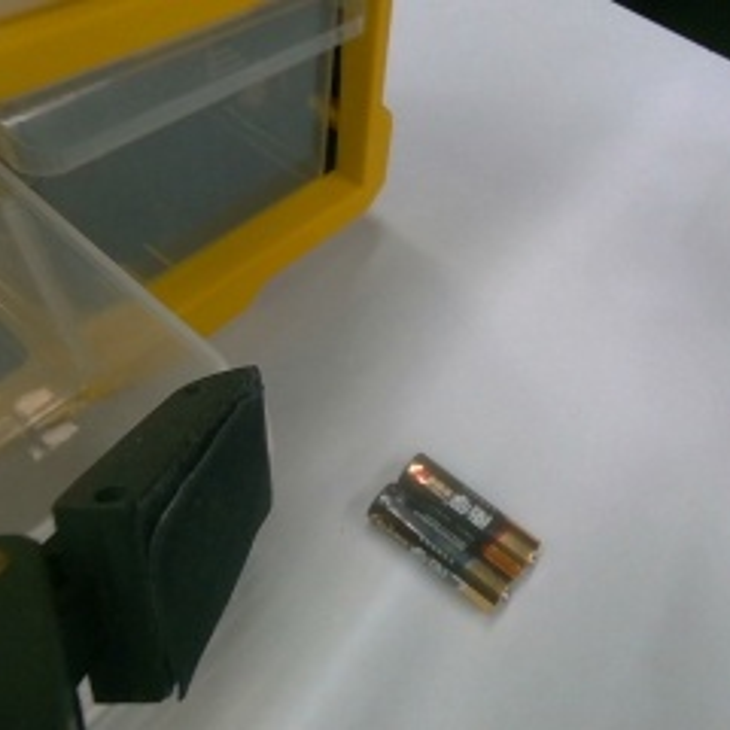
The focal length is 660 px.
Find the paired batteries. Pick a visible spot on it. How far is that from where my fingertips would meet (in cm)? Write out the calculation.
Where the fingertips would meet: pixel (503, 409), depth ≈ 11.4 cm
Paired batteries: pixel (457, 527), depth ≈ 20.6 cm
Forward = object depth - fingertip depth = 20.6 - 11.4 = 9.2 cm
Right of the fingertips ≈ -0.6 cm
Down from the fingertips ≈ 4.3 cm
Straight-line distance = sqrt(forward^2 + right^2 + down^2) = sqrt(9.2^2 + (-0.6)^2 + 4.3^2) = 10.2 cm
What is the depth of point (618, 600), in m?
0.216
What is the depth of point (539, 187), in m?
0.325
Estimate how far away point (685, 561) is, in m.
0.229
